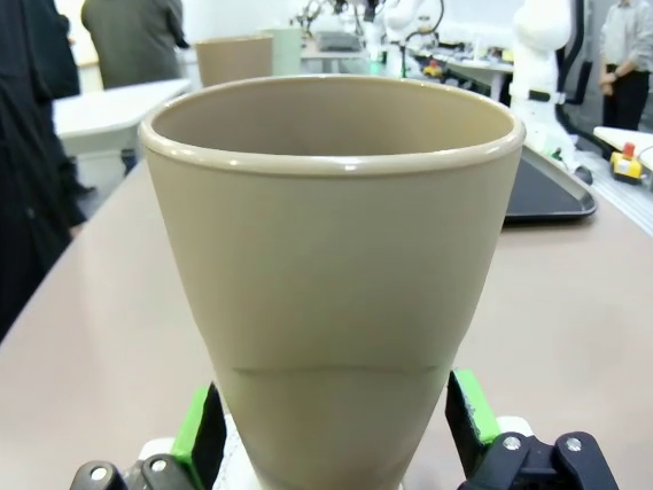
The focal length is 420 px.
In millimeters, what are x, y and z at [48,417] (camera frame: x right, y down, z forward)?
(-155, 97, 183)

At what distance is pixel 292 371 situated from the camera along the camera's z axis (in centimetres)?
7.5

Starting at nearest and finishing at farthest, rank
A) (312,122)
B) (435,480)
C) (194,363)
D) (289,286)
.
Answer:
(289,286) → (312,122) → (435,480) → (194,363)

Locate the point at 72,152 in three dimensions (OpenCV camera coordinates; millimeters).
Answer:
(-606, -224, 854)

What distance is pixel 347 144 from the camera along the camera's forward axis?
0.385ft

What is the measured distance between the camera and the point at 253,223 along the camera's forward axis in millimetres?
62

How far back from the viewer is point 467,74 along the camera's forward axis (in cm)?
217.6

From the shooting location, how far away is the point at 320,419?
0.083 metres

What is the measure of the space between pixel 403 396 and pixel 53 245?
0.593 meters

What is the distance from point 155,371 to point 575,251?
1.144 ft

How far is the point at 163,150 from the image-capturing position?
6.7 centimetres

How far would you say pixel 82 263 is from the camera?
12.58 inches

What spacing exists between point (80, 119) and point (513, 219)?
0.971m

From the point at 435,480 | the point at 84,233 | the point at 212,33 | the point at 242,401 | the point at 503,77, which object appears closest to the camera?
the point at 242,401

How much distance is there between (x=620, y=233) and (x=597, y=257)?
2.88 inches

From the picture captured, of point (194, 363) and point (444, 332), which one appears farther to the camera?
point (194, 363)

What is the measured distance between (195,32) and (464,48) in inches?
108.68

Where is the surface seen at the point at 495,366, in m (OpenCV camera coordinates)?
(0.099, 0.071, 0.223)

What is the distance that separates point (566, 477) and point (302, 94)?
0.121 m

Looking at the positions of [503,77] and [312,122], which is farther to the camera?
[503,77]

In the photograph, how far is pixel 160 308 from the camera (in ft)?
0.891

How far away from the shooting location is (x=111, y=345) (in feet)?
0.776

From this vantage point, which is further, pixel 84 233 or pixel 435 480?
pixel 84 233
